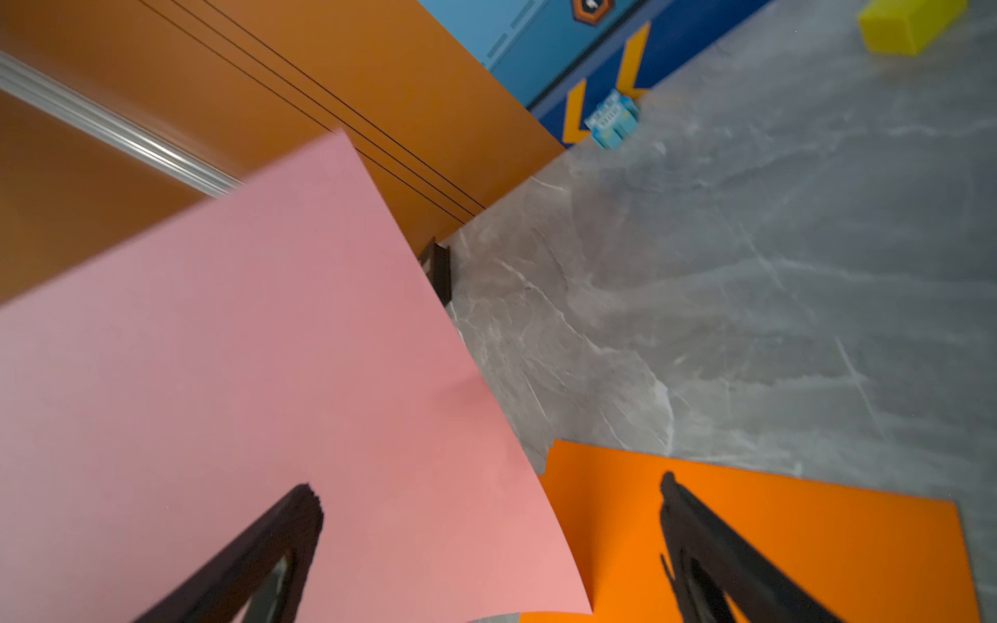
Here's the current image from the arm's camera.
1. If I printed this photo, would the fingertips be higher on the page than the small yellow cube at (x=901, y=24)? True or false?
False
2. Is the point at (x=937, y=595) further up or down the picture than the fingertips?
Down
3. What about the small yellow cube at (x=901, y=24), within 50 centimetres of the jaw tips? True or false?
True
